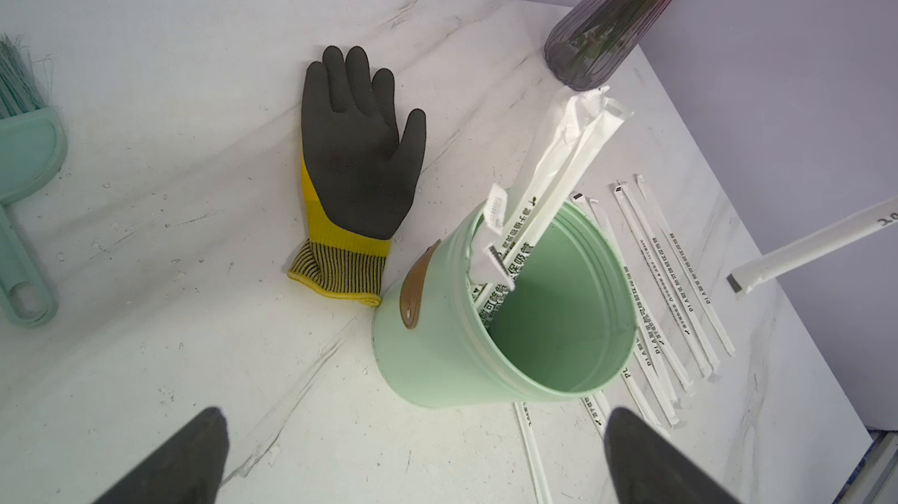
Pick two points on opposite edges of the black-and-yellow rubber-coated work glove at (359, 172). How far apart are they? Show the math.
Real size ≈ 22.0 cm
Edge pixels: (349, 299), (368, 65)
Apparent size = √((368 - 349)² + (299 - 65)²) = 235 px
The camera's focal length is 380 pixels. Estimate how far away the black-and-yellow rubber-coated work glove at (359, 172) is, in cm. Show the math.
Depth = focal length × real size / apparent size = 380 × 22.0 / 235 = 35.6 cm
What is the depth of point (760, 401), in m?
0.448
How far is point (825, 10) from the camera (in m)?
0.525
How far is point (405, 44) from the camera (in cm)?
44.9
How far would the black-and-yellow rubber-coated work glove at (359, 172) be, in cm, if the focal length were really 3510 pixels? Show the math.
Depth = focal length × real size / apparent size = 3510 × 22.0 / 235 = 328.6 cm
